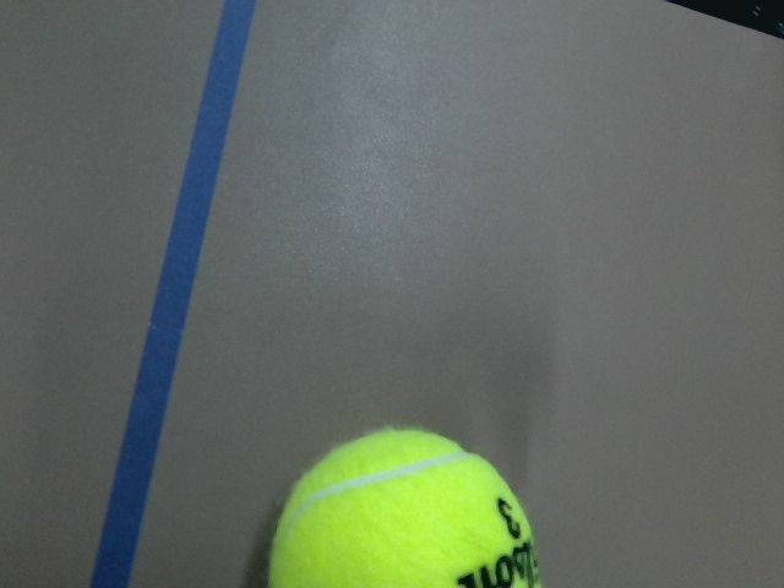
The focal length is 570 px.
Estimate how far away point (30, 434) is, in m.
0.167
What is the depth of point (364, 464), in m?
0.141
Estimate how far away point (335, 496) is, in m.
0.137
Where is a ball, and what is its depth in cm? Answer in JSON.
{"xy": [410, 516], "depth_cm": 12.9}
